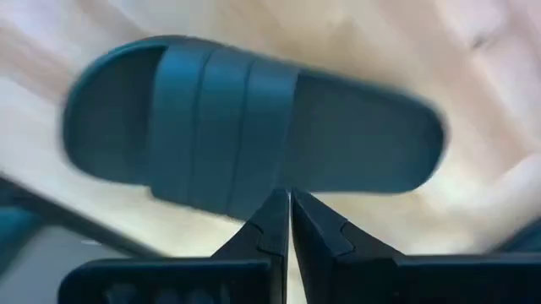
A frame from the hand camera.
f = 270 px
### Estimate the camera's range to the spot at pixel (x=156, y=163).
16 cm

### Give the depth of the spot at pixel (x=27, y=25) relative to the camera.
15 cm

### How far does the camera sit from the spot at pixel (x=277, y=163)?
17 cm

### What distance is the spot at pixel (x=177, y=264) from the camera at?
3 cm

